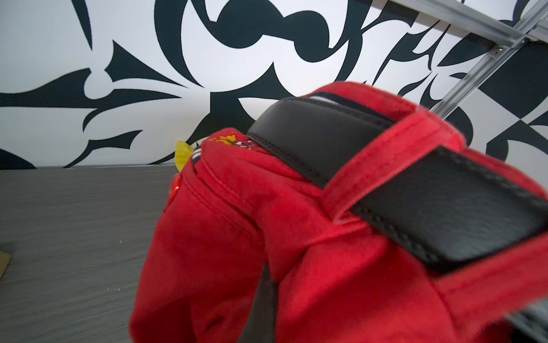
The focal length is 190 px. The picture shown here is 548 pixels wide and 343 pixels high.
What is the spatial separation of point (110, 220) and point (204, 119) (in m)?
0.250

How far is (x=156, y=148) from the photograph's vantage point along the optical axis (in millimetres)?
434

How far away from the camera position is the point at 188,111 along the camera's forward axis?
0.395 metres

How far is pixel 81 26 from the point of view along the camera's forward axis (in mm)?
256

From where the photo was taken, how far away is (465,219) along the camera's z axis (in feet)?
0.168

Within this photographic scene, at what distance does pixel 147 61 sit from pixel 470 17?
0.628 metres

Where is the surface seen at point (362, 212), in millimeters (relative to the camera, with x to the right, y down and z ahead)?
(28, 15, 64)

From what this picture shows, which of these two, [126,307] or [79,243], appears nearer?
[126,307]

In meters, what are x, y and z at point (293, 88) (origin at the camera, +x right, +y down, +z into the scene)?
(0.033, -0.164, 0.437)

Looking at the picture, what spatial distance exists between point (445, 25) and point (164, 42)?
0.584 metres

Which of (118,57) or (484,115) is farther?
(484,115)

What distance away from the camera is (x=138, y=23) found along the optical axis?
0.273 meters

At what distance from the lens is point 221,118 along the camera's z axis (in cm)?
43.4

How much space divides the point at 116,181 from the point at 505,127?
0.972 m

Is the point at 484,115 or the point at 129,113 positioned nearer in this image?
the point at 129,113

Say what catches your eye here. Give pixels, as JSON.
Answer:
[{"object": "black leather belt", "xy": [326, 142]}]

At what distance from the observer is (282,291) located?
64mm

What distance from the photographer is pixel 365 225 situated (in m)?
0.064
